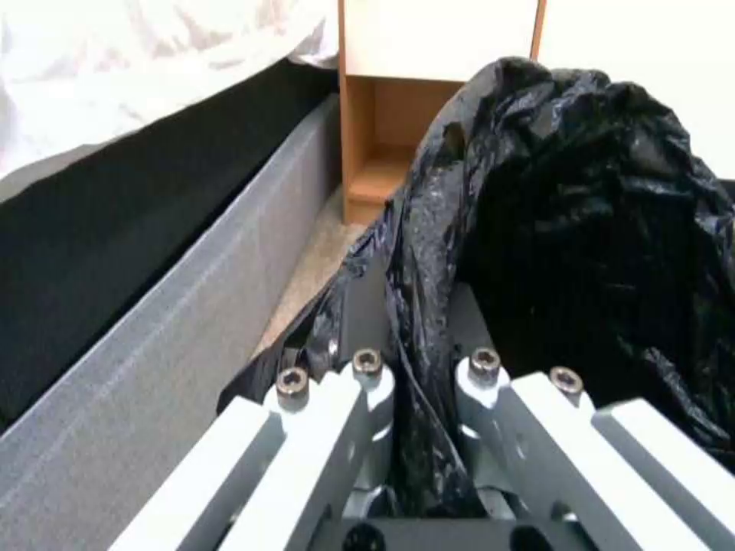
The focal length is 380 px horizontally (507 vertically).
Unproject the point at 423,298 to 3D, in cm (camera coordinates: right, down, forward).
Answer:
(1.6, 0.5, 10.7)

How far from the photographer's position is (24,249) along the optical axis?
0.311m

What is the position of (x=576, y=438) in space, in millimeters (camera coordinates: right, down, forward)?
(40, 23, 70)

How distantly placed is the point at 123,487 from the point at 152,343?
0.383 feet

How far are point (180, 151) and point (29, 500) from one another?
316 millimetres

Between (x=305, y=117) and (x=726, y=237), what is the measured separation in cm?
84.6

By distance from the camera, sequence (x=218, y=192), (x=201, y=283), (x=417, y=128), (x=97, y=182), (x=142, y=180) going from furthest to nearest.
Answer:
(x=417, y=128) > (x=218, y=192) > (x=201, y=283) > (x=142, y=180) > (x=97, y=182)

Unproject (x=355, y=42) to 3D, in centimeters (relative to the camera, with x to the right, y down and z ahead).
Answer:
(-2.4, -35.5, 75.8)

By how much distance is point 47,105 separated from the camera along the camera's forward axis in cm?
26.3

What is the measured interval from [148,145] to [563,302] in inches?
17.29

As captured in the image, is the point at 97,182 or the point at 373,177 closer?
the point at 97,182

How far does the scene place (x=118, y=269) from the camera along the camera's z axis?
16.07 inches

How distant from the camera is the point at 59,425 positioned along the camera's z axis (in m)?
0.330

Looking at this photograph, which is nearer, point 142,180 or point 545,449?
point 545,449

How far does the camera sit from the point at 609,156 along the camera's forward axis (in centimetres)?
16.9

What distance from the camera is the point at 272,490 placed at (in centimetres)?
6.6

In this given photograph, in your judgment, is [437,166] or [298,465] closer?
[298,465]

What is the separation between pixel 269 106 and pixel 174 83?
344 mm

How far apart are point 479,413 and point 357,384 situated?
0.099ft

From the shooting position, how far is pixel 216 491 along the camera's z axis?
6.7 cm

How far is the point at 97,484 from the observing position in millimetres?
363

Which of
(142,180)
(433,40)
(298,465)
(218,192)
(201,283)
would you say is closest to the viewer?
(298,465)

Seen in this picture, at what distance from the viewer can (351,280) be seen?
0.120 meters
